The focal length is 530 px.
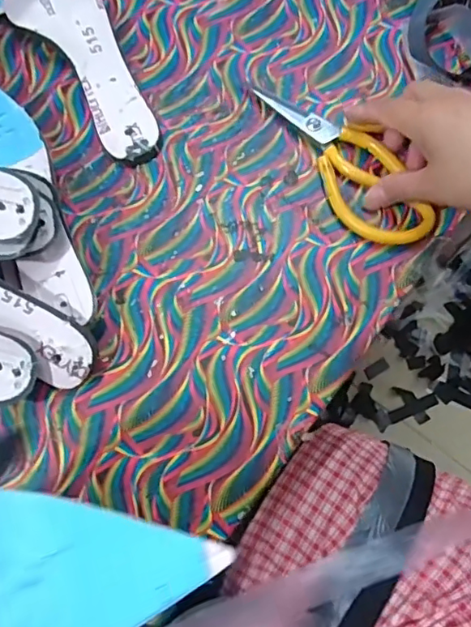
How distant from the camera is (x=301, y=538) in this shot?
386mm

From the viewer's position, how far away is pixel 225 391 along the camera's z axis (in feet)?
1.193

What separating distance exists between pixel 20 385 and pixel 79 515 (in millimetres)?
163

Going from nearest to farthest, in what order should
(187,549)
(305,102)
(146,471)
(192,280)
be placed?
(187,549) < (146,471) < (192,280) < (305,102)

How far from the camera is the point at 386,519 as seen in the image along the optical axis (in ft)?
1.266

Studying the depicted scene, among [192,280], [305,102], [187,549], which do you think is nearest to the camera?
[187,549]

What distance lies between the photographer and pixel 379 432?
0.995 meters

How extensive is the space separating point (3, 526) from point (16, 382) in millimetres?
153

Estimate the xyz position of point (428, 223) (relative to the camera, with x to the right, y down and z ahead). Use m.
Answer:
(0.144, -0.067, 0.384)

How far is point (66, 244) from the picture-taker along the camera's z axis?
1.236 ft

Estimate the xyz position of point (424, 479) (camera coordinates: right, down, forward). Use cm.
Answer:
(15.6, 13.7, 42.1)

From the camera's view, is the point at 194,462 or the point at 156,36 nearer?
the point at 194,462

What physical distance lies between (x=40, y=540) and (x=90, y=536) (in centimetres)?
1.9

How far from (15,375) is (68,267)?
8.1 cm

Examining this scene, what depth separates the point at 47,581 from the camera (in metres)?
0.207

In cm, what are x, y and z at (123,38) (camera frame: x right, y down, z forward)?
(-9.4, -23.5, 46.3)

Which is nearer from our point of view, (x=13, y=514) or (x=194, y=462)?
(x=13, y=514)

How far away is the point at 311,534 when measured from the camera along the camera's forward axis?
1.257 feet

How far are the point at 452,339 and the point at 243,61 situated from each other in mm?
780

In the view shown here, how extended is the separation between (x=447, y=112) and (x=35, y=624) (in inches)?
13.63

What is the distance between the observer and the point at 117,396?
36.8cm

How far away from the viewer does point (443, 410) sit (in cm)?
100.5
